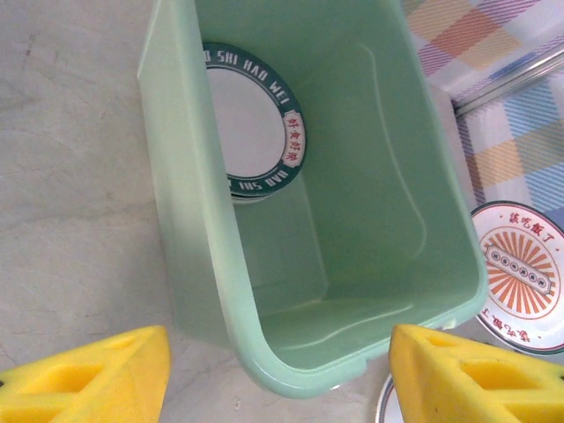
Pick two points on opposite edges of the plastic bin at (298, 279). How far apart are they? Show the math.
True span ≈ 28.5 cm
Edges: (158, 211), (450, 163)
Span in pixels = √((450 - 158)² + (211 - 163)²) = 296 px
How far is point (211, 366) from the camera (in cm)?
34.3
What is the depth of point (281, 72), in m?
0.455
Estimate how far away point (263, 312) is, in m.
0.390
